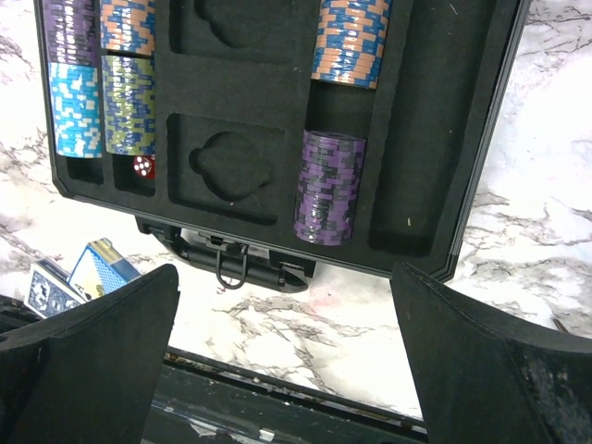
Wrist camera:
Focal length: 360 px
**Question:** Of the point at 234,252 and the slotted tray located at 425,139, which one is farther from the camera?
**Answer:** I'd go with the point at 234,252.

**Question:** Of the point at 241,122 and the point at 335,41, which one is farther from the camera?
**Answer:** I'd go with the point at 241,122.

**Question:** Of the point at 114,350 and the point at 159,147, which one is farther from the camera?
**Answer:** I'd go with the point at 159,147.

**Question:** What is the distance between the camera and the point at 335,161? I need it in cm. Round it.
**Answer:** Roughly 21 cm from the viewpoint.

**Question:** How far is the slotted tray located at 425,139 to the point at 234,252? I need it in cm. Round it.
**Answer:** approx 17 cm

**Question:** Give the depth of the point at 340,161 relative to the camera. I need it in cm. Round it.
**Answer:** 21 cm from the camera.

